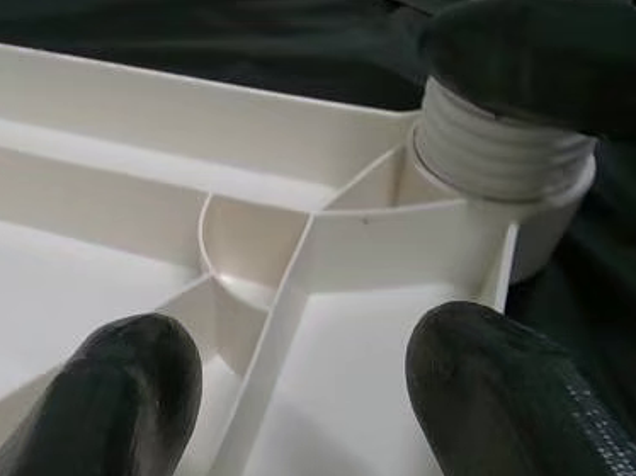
Checking: how far is the surface at [410, 198] from my camera right now (metres)? Return JSON.
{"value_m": 0.226}
Depth to the surface at [174, 170], please. Answer in metres. Return JSON.
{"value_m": 0.244}
The surface at [159, 425] closer than the surface at [522, 199]? Return JSON.
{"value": true}
0.04 m — is the surface at [441, 328] closer than that to the camera? Return JSON.
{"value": false}
Order the surface at [529, 408] and the surface at [526, 152] by distance to the camera: which is closest? Return JSON.
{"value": "surface at [529, 408]"}
If you stretched a string from the surface at [174, 170] straight to the surface at [526, 152], how long would it be (metres)? Return JSON.
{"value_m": 0.117}
Straight-line distance, the surface at [522, 199] to the surface at [410, 198] (metres)? Return JSON.
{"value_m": 0.034}
distance from the surface at [441, 328] to the surface at [529, 408] (metres)? Return JSON.
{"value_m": 0.027}
